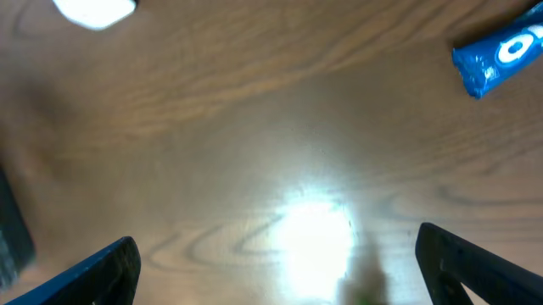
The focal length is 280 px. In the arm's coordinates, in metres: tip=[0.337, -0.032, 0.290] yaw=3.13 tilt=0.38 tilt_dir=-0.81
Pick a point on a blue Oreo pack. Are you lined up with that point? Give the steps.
Blue Oreo pack: pixel (489, 60)
Where the gripper would land: (328, 142)
Error right in the image ~ 0.165 m
Error up in the image ~ 0.099 m
Image right, in the arm's axes = (cos(yaw), sin(yaw)) = (cos(3.13), sin(3.13)) = (-1.000, 0.012)
Image up, in the arm's axes = (-sin(yaw), cos(yaw)) = (-0.012, -1.000)
Move = error right * image right + error up * image up = 0.165 * (-1.000, 0.012) + 0.099 * (-0.012, -1.000) = (-0.166, -0.097) m
Goal = tip + move = (0.337, -0.032) + (-0.166, -0.097) = (0.171, -0.129) m
Distance to move = sqrt((-0.166)**2 + (-0.097)**2) = 0.192 m
Lined up (within 0.02 m)? 0.192 >= 0.02, so no
